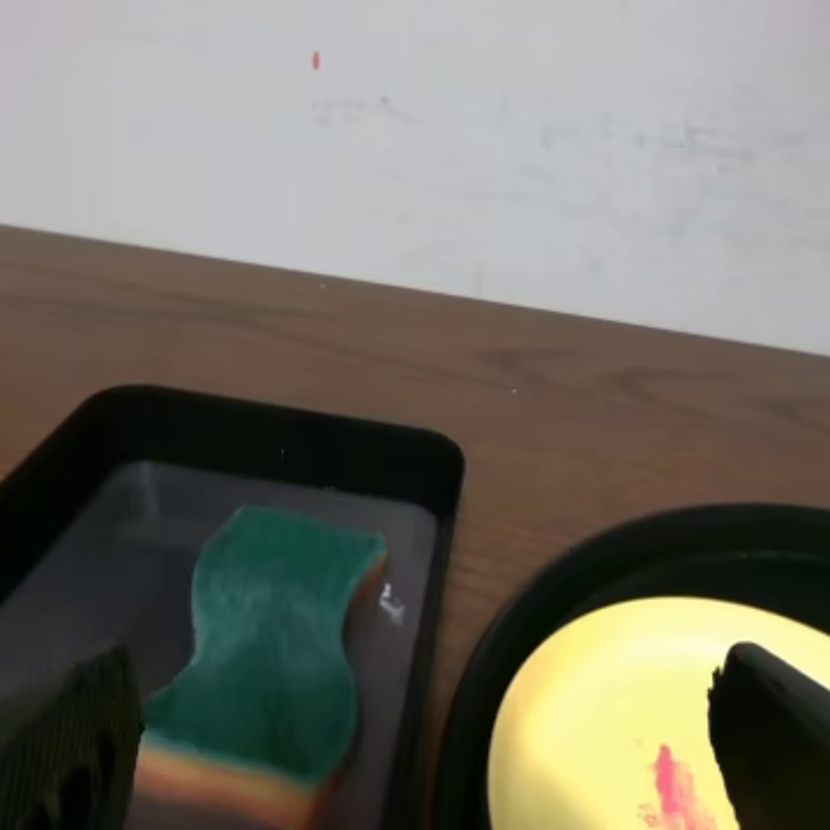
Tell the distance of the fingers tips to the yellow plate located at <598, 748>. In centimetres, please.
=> 20.2 cm
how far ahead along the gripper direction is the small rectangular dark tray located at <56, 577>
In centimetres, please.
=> 18.6 cm
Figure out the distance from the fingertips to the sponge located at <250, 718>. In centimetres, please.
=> 16.7 cm
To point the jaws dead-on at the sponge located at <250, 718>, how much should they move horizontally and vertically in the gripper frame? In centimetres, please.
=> 5.6 cm to the left, 12.0 cm down
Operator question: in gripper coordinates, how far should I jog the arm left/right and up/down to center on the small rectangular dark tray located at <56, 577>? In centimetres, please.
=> 15.9 cm to the left, 13.1 cm down
